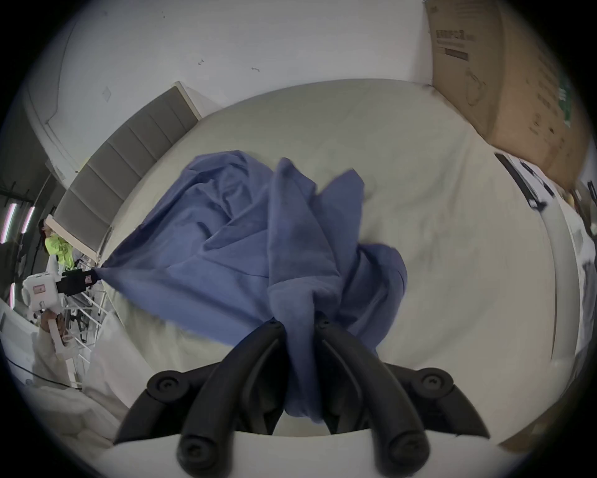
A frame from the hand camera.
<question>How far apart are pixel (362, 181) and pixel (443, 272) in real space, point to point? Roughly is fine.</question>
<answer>Approximately 158mm.</answer>
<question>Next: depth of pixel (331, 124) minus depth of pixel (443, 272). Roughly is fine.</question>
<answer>Approximately 201mm.</answer>
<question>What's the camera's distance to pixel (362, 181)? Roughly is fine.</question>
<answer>Approximately 230mm.</answer>
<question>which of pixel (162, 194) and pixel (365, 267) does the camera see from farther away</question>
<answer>Pixel (162, 194).</answer>
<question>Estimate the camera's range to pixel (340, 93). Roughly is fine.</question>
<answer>Approximately 483mm.</answer>
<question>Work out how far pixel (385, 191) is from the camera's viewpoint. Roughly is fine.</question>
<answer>Approximately 219mm.</answer>
